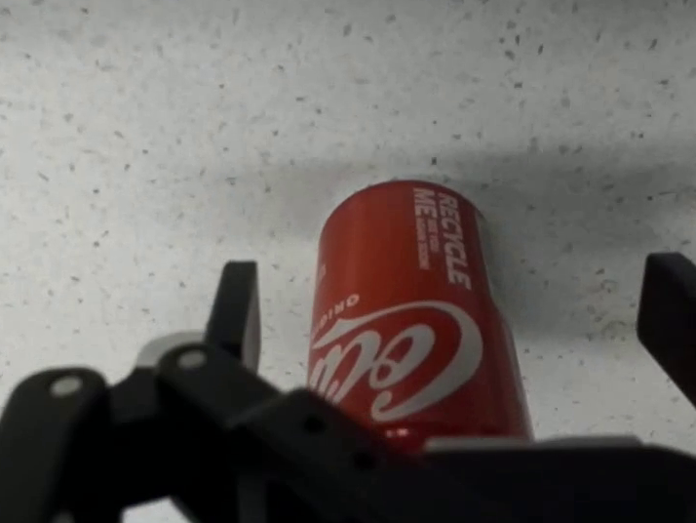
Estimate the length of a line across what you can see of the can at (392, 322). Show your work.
Actual size ≈ 5.1 cm
Opposite edges: (309, 340), (495, 301)
Size in the image = sqrt((495 - 309)^2 + (340 - 301)^2) = 190 px
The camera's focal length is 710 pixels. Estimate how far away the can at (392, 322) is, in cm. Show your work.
Distance = focal length * actual size / size in the image = 710 * 5.1 / 190 = 19.1 cm
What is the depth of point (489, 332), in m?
0.179
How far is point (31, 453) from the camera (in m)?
0.092
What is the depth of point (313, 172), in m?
0.226
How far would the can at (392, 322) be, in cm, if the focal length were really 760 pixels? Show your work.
Distance = focal length * actual size / size in the image = 760 * 5.1 / 190 = 20.4 cm
